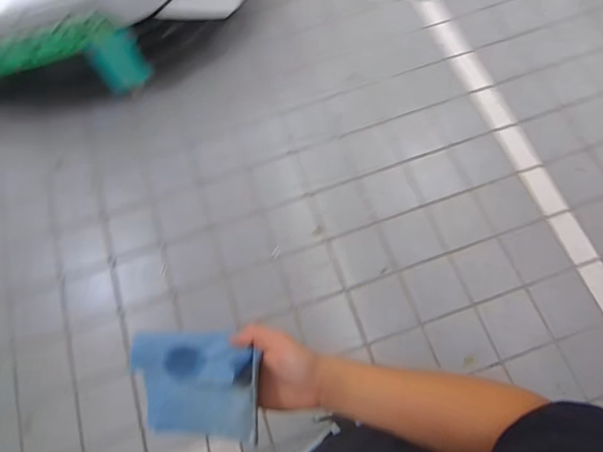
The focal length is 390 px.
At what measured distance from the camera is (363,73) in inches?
71.41

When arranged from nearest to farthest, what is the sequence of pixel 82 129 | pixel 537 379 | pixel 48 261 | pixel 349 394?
pixel 349 394, pixel 537 379, pixel 48 261, pixel 82 129

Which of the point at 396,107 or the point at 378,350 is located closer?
the point at 378,350

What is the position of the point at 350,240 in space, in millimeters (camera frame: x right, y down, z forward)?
(198, 58, 1564)

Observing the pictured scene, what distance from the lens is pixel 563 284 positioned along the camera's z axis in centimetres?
145.5

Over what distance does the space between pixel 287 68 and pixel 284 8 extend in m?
0.317

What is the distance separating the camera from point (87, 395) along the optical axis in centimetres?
137.6

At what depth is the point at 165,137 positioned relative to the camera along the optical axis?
1.701 metres

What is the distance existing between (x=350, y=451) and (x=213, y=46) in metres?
1.688

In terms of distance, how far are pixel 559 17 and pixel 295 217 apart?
1552mm

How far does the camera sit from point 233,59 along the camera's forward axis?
5.785 ft

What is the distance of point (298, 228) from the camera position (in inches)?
62.77

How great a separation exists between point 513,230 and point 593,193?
0.368 meters

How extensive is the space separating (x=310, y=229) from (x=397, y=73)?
33.48 inches

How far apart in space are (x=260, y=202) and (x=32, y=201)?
96.5 centimetres

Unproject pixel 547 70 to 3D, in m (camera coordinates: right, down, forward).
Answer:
(1.160, -0.735, 1.829)

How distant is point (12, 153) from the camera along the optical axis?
175.5 centimetres

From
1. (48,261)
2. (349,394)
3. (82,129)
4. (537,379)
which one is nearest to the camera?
(349,394)

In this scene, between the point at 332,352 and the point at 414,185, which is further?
the point at 414,185

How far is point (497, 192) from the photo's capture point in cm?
161.4

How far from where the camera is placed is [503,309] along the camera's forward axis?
144.7cm

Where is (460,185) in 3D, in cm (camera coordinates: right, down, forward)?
(67.5, -17.1, 164.4)
